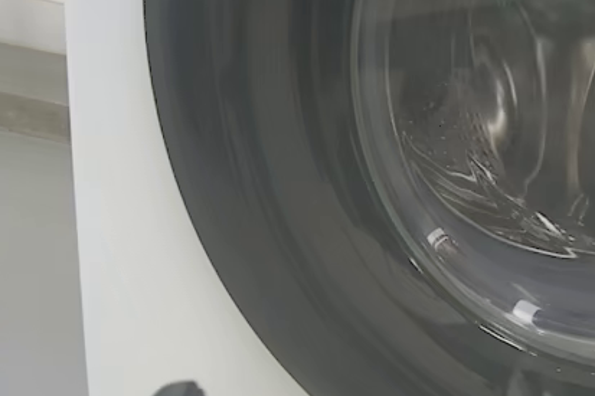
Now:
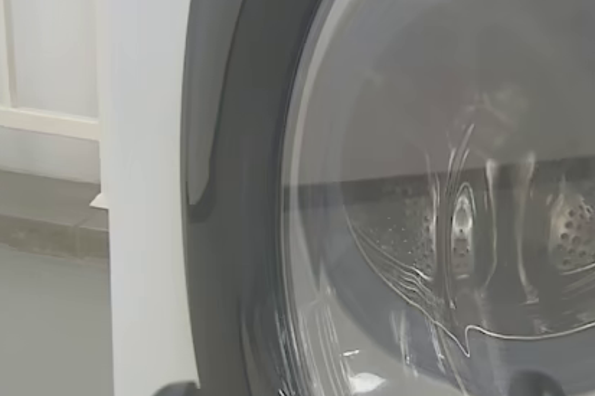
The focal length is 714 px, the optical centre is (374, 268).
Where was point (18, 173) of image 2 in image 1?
[11, 46]
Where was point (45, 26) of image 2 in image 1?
out of view
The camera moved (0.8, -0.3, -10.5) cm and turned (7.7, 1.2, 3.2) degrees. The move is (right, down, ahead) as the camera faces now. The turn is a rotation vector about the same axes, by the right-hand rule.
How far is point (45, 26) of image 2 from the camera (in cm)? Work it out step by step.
In image 1: out of view, so can't triangulate
Estimated depth ≈ 119.9 cm
